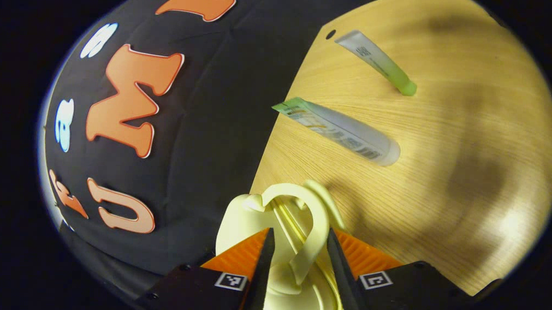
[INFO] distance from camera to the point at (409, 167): 7.5 inches.
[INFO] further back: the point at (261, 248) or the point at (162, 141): The point at (162, 141).
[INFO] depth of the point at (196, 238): 25.0 inches.
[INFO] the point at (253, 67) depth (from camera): 20.5 inches.
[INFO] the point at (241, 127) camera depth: 22.9 inches.
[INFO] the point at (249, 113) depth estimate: 22.7 inches.
